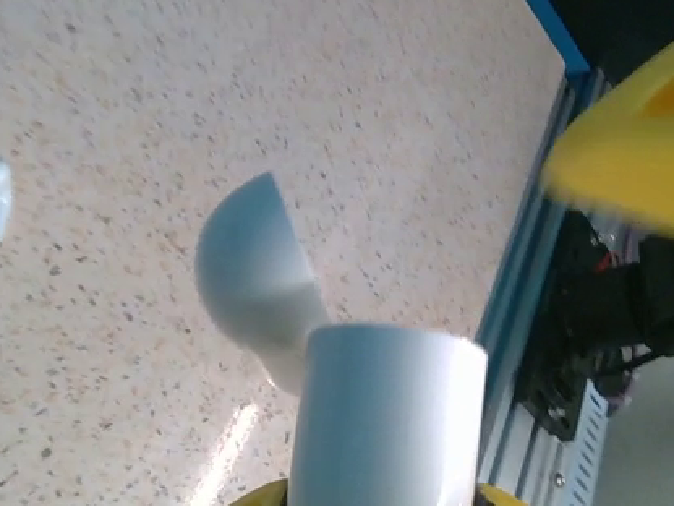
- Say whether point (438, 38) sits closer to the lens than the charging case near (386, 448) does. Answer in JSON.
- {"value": false}
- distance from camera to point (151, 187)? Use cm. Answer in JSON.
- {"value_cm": 29.5}
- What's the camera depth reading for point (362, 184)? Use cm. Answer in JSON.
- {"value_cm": 38.6}
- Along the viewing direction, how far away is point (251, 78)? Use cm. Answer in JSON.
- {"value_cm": 35.1}
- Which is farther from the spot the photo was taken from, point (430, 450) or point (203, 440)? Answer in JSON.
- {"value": "point (203, 440)"}
